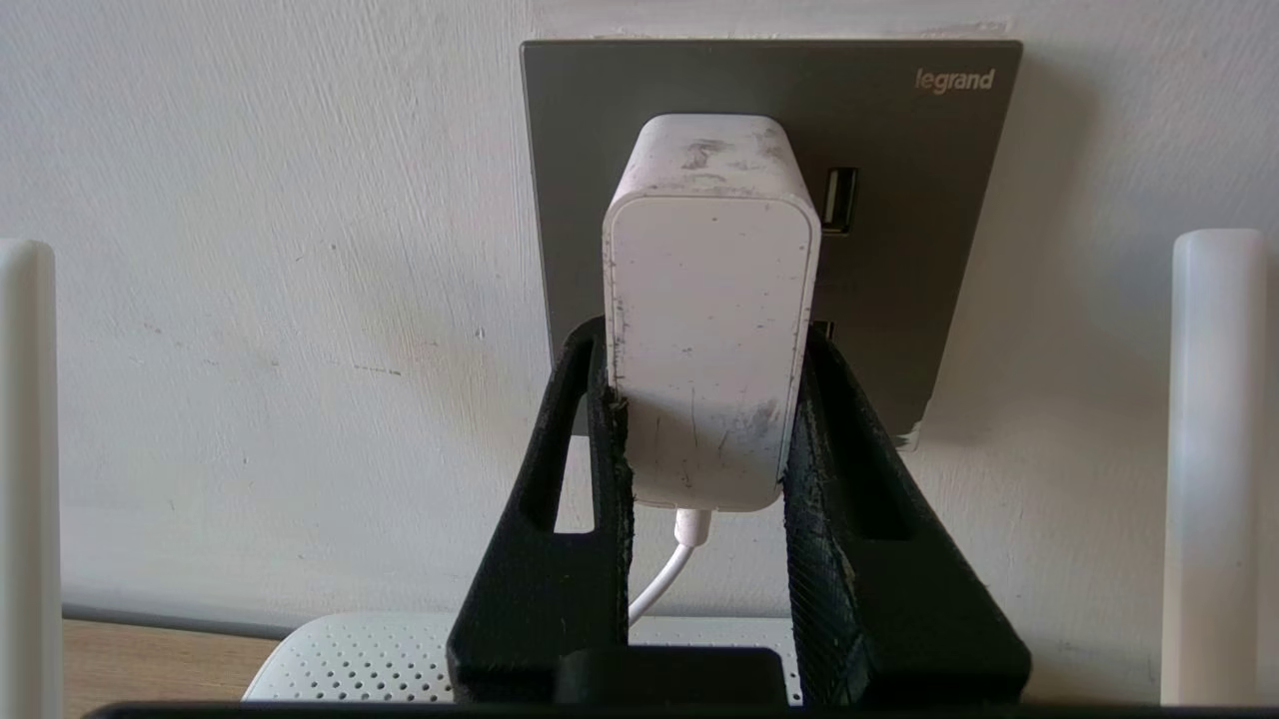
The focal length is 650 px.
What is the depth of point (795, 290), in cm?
9.7
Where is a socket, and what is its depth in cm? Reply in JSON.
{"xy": [928, 201], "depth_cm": 13.0}
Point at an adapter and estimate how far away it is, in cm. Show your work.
Position in the image: (708, 301)
Edge pixels: (605, 305), (809, 317)
Size in pixels = sqrt((809 - 605)^2 + (317 - 305)^2) = 204 px
True size ≈ 3.1 cm
Depth = focal length * true size / size in pixels = 650 * 3.1 / 204 = 9.9 cm
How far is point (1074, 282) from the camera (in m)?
0.142
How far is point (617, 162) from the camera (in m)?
0.133
